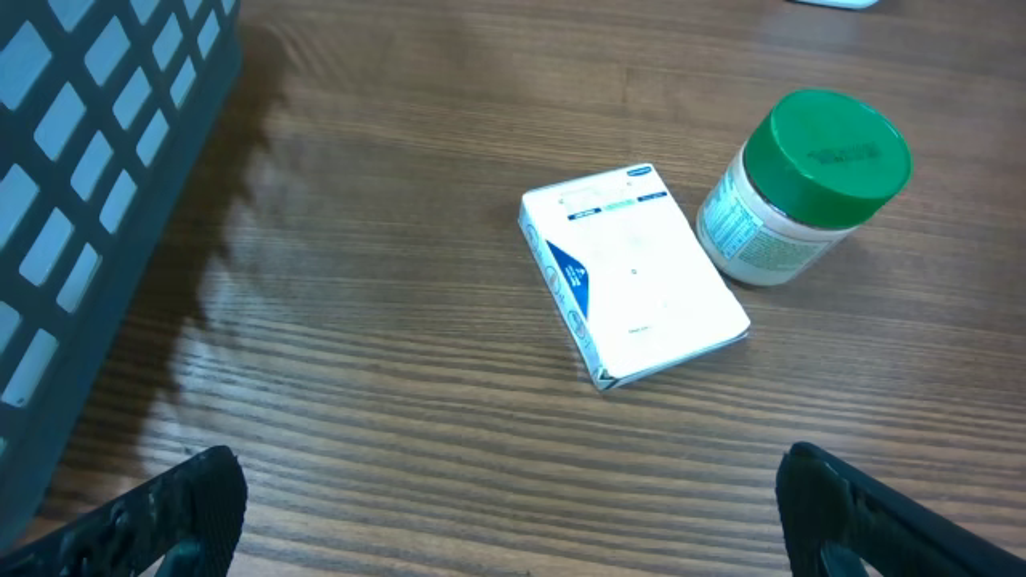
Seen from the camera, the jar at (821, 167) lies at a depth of 220 mm.
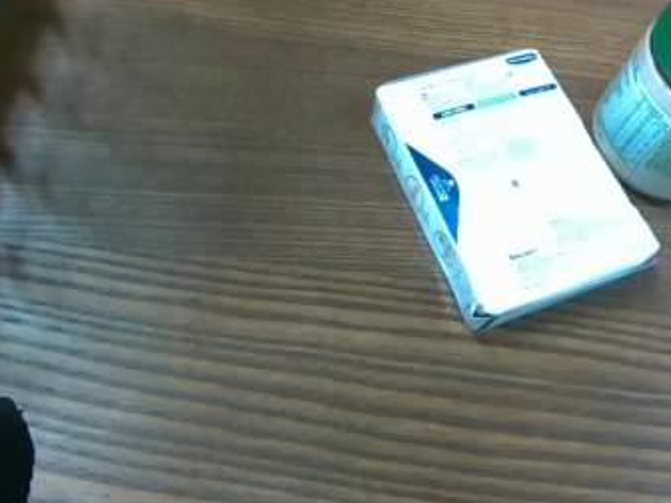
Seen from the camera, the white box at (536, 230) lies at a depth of 253 mm.
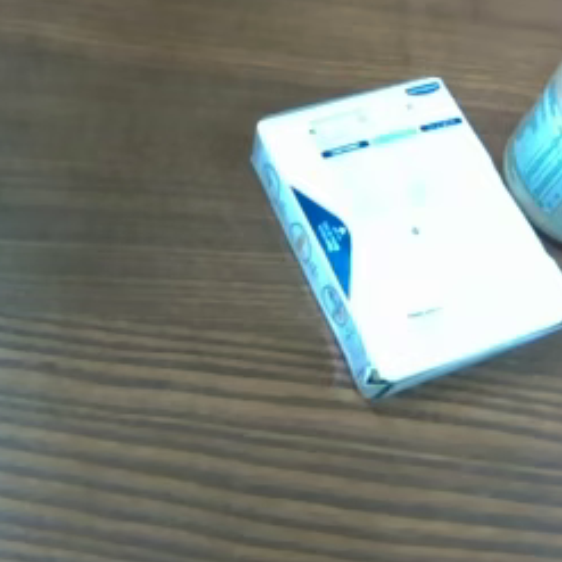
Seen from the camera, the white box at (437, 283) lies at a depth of 253 mm.
